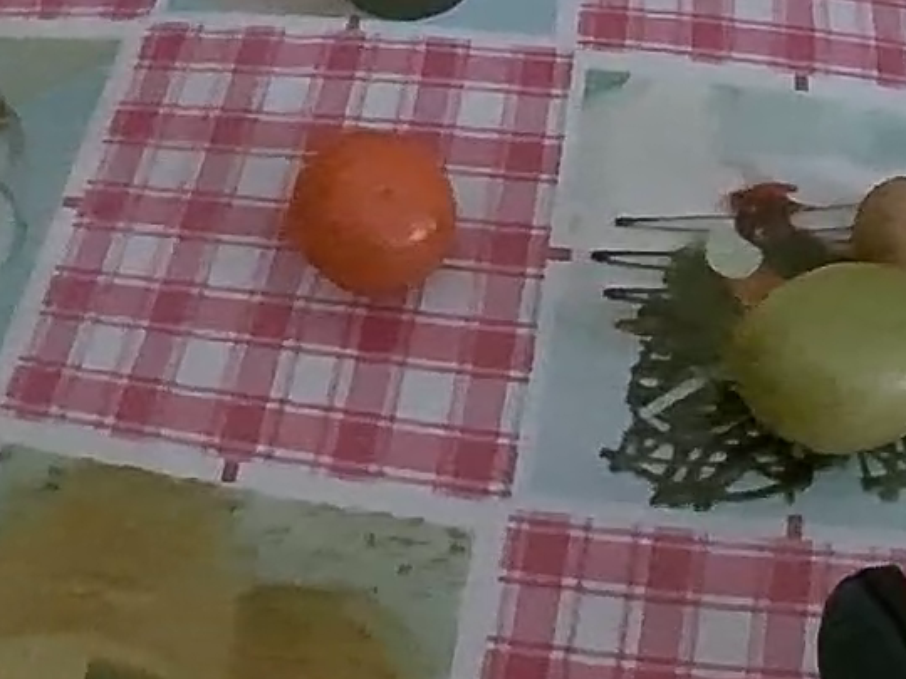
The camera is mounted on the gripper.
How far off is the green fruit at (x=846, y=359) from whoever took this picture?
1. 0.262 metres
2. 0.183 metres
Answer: 2
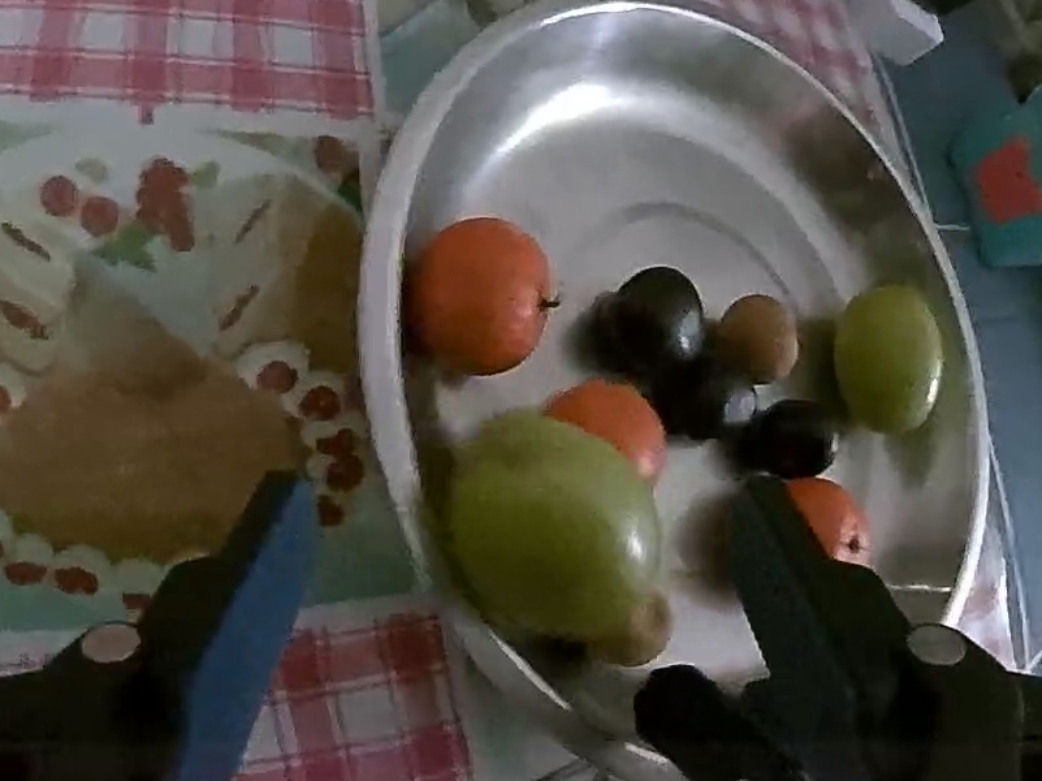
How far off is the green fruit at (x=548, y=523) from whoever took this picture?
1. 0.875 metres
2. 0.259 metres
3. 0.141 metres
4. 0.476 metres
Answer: 3
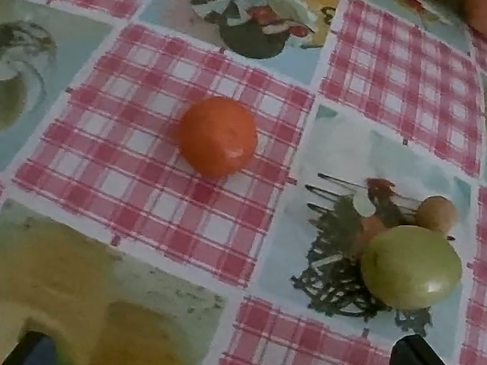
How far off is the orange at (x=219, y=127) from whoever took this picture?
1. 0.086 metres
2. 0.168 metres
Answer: 2
